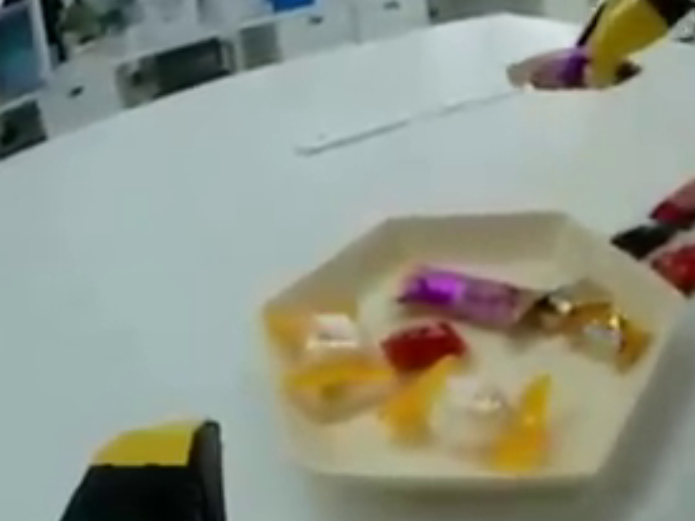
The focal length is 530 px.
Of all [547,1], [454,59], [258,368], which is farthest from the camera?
[547,1]

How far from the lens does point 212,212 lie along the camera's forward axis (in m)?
0.510

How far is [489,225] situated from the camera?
0.332 metres

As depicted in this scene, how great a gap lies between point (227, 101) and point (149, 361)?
2.184 feet

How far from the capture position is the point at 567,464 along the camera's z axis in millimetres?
200

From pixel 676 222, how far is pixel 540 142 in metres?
0.210

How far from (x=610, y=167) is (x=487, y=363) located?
10.55 inches

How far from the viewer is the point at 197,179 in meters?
0.598

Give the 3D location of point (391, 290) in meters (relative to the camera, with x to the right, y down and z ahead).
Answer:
(0.027, 0.019, 0.332)

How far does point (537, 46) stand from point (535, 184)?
601 mm

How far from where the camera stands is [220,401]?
0.959ft

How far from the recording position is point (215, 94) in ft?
3.253

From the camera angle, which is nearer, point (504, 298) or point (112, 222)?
point (504, 298)

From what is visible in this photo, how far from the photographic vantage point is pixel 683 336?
0.799 ft

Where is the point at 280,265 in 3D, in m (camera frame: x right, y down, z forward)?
(-0.051, 0.004, 0.403)

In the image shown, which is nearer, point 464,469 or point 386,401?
point 464,469

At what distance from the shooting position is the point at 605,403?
22.1 centimetres

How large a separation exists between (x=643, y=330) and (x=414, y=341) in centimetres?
12.0

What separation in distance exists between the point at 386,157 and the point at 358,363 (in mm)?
321

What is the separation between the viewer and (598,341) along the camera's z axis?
0.811ft

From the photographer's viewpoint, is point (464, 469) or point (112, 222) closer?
point (464, 469)

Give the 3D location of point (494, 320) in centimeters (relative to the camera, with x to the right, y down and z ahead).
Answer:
(7.8, 3.3, 28.0)

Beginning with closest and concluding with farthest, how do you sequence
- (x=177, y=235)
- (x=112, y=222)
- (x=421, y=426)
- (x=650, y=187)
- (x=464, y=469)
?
(x=464, y=469) → (x=421, y=426) → (x=650, y=187) → (x=177, y=235) → (x=112, y=222)
